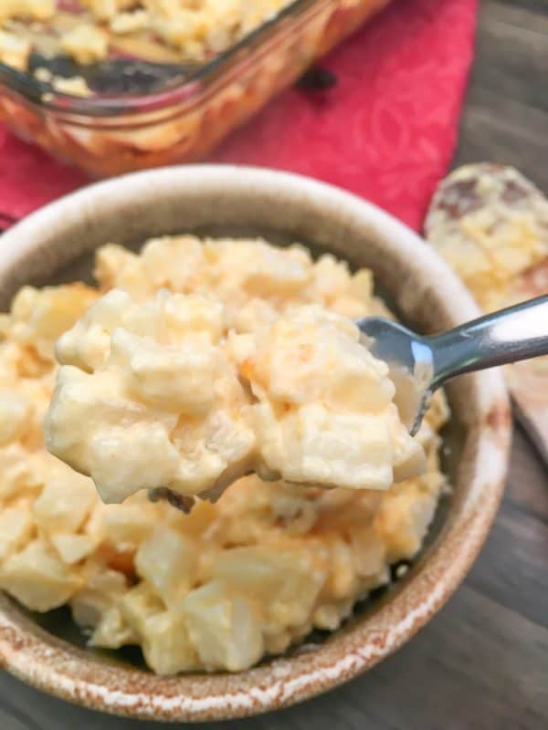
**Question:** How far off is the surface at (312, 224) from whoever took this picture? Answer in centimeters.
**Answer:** 31.7 cm

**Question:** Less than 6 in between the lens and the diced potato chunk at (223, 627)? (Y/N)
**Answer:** N

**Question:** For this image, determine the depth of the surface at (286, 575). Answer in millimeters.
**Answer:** 261 mm

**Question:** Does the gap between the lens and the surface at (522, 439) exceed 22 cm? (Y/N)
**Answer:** Y

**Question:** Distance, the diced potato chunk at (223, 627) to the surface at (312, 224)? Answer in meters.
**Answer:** 0.109 m

